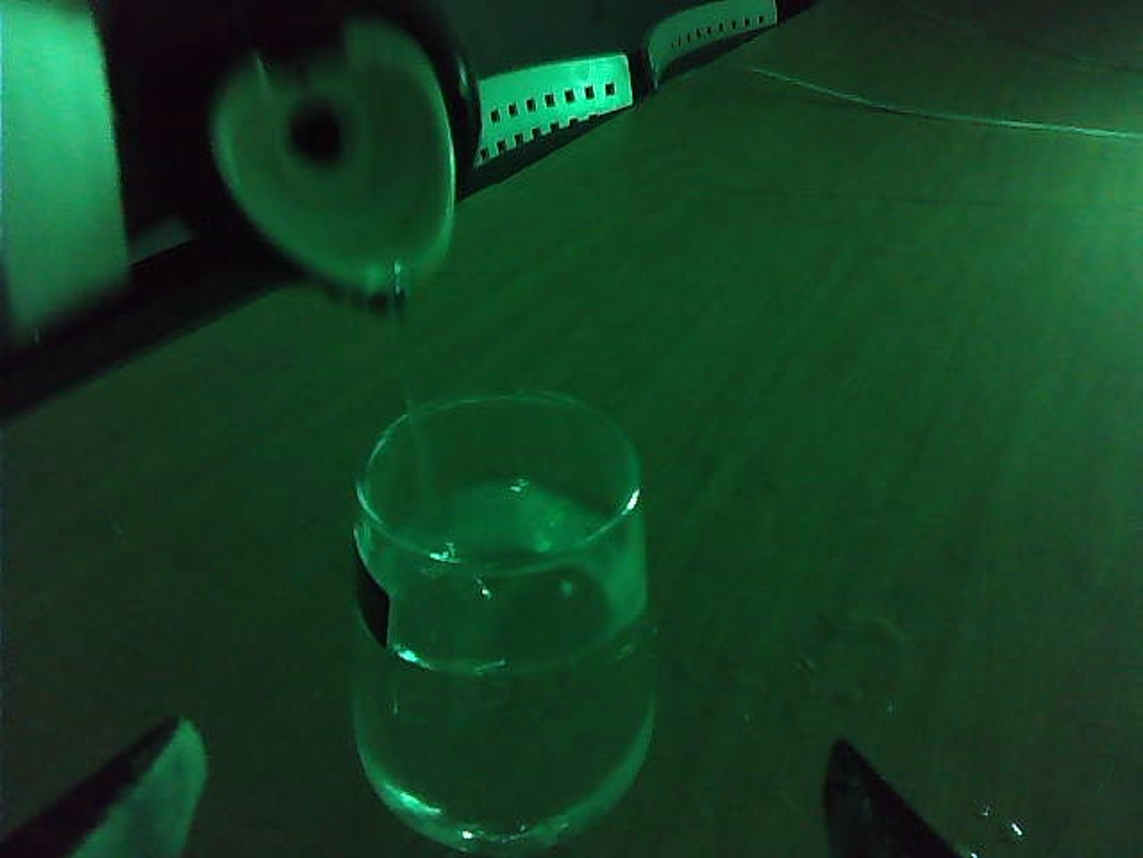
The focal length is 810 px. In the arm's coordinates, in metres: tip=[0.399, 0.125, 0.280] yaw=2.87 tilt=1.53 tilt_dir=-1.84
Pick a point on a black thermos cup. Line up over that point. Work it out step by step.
Black thermos cup: at (331, 152)
Where the gripper would land: below the image
Error right in the image: about -0.040 m
Error up in the image: about 0.096 m
Image right, in the arm's axes = (cos(yaw), sin(yaw)) = (cos(2.87), sin(2.87)) = (-0.963, 0.268)
Image up, in the arm's axes = (-sin(yaw), cos(yaw)) = (-0.268, -0.963)
Move = error right * image right + error up * image up = -0.040 * (-0.963, 0.268) + 0.096 * (-0.268, -0.963) = (0.013, -0.103) m
Goal = tip + move = (0.399, 0.125) + (0.013, -0.103) = (0.412, 0.022) m
Distance to move = sqrt(0.013^2 + (-0.103)^2) = 0.104 m
Lined up already (within 0.02 m)? 0.104 >= 0.02, so no
